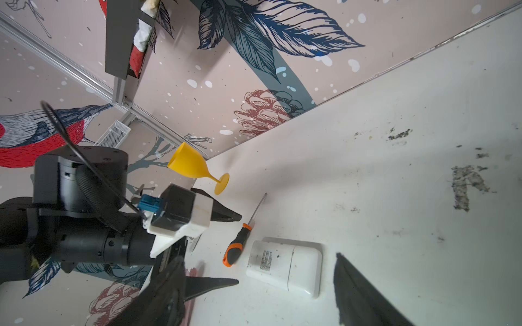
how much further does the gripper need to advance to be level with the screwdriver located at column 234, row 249 Approx. 18.1 centimetres.
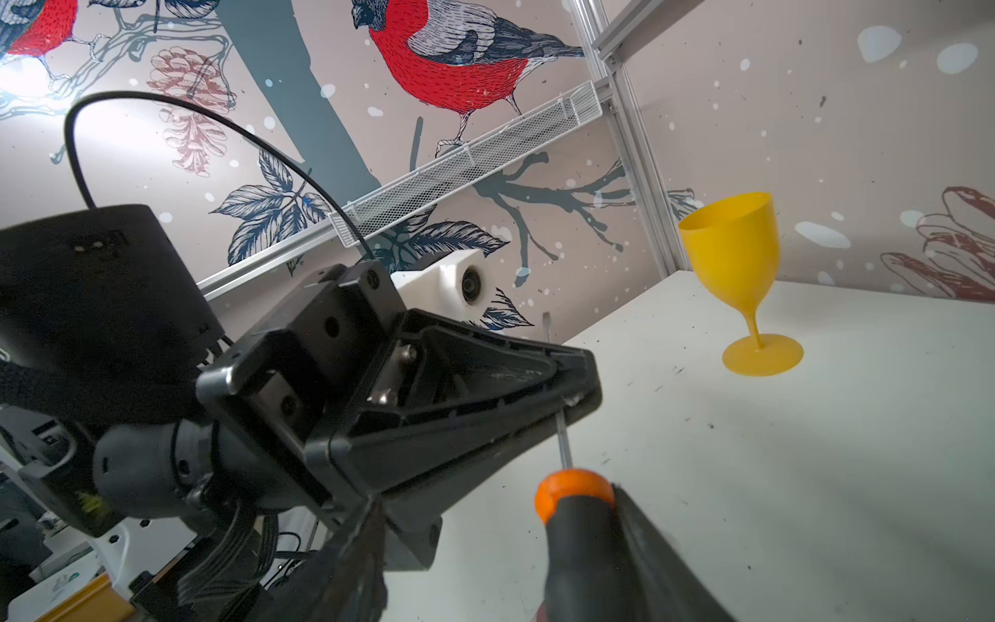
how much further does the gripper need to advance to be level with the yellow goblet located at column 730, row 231 Approx. 25.2 centimetres.
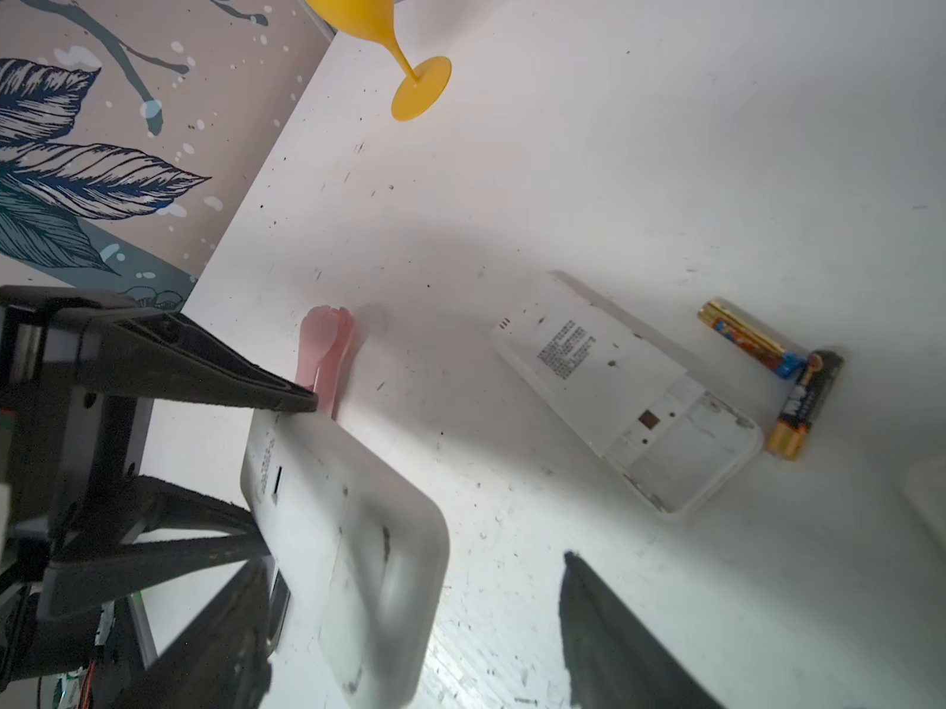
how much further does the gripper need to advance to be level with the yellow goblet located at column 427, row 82 Approx. 42.2 centimetres.
